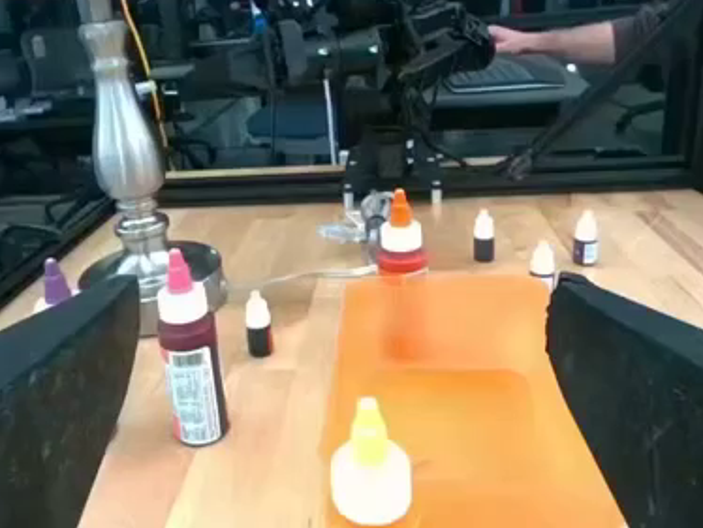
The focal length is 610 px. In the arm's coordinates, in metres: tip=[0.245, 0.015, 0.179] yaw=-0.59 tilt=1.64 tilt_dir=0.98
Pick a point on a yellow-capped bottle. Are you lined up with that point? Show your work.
Yellow-capped bottle: pixel (371, 459)
Spot straight below the gripper: below the picture
Gap right in the picture ≈ 0.010 m
Gap up in the picture ≈ 0.068 m
Picture right, in the arm's axes = (cos(yaw), sin(yaw)) = (cos(-0.59), sin(-0.59)) = (0.831, -0.556)
Picture up, in the arm's axes = (-sin(yaw), cos(yaw)) = (0.556, 0.831)
Move = gap right × picture right + gap up × picture up = 0.010 × (0.831, -0.556) + 0.068 × (0.556, 0.831) = (0.046, 0.051) m
Goal = tip + move = (0.245, 0.015) + (0.046, 0.051) = (0.291, 0.066) m
Distance to move = √(0.046² + 0.051²) = 0.069 m
Lined up (within 0.02 m)? 0.069 ≥ 0.02, so no
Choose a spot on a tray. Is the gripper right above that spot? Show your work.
Tray: pixel (455, 361)
Spot straight below the gripper: below the picture
Gap right in the picture ≈ 0.088 m
Gap up in the picture ≈ 0.266 m
Picture right, in the arm's axes = (cos(yaw), sin(yaw)) = (cos(-0.59), sin(-0.59)) = (0.831, -0.556)
Picture up, in the arm's axes = (-sin(yaw), cos(yaw)) = (0.556, 0.831)
Move = gap right × picture right + gap up × picture up = 0.088 × (0.831, -0.556) + 0.266 × (0.556, 0.831) = (0.221, 0.172) m
Goal = tip + move = (0.245, 0.015) + (0.221, 0.172) = (0.466, 0.187) m
Distance to move = √(0.221² + 0.172²) = 0.280 m
Lined up (within 0.02 m)? 0.280 ≥ 0.02, so no
